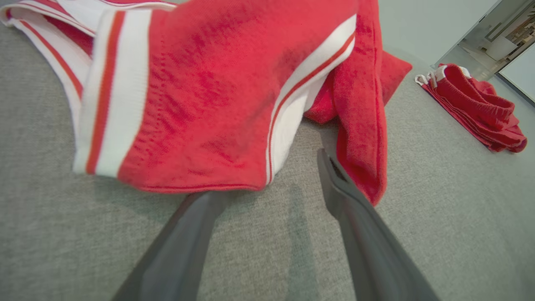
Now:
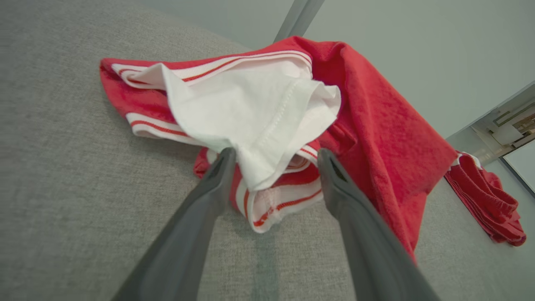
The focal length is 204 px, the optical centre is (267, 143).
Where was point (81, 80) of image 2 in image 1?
out of view
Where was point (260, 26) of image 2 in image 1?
out of view
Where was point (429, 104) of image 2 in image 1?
[413, 28]
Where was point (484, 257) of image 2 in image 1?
[482, 169]
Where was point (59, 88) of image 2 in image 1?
out of view
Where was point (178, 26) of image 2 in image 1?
out of view
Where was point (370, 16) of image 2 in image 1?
out of view
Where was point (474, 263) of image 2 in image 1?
[471, 177]
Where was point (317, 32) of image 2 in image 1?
out of view
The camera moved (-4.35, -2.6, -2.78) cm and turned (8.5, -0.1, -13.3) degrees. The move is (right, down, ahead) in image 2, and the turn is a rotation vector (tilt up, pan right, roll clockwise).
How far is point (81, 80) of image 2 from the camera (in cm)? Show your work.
In image 1: out of view, so can't triangulate
Depth ≈ 12.9 cm
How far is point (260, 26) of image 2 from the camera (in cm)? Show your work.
In image 1: out of view, so can't triangulate
Depth ≈ 54.8 cm
